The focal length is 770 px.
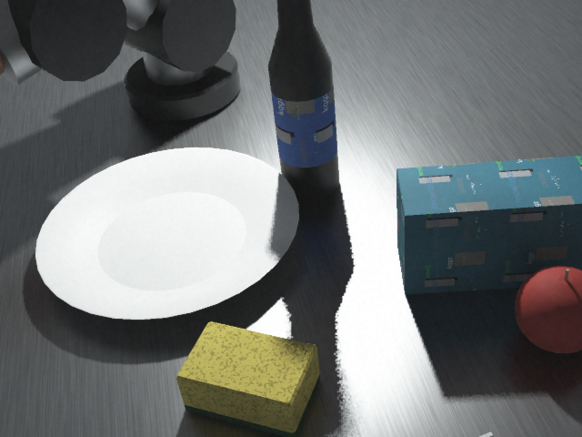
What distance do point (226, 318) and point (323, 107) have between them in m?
0.217

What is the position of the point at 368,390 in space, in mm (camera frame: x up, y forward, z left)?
(-132, 596, -60)

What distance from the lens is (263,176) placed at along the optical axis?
792mm

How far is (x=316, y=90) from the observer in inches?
27.97

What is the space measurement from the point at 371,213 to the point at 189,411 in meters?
0.275

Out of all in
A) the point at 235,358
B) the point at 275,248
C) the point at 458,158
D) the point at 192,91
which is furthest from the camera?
the point at 192,91

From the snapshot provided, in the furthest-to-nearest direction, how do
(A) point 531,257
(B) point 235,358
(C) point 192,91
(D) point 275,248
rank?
(C) point 192,91
(D) point 275,248
(A) point 531,257
(B) point 235,358

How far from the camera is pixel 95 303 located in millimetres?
671

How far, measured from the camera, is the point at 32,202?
2.715ft

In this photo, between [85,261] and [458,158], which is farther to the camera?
[458,158]

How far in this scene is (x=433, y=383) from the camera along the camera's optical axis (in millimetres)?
595

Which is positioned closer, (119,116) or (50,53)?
(50,53)

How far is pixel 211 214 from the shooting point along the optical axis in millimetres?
776

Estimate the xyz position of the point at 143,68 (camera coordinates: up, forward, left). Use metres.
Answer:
(0.187, 0.966, 0.185)

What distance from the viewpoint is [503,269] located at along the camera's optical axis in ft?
2.133

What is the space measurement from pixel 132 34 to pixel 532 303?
55.3cm

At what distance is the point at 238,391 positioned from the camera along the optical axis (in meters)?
0.556

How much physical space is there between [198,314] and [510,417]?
0.273 meters

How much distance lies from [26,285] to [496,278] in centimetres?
42.9

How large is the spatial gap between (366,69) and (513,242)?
0.418m

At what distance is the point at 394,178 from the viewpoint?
2.625 ft

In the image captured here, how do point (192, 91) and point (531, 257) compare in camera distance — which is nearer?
point (531, 257)

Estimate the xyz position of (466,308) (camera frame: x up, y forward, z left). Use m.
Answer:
(-0.076, 0.652, -0.149)
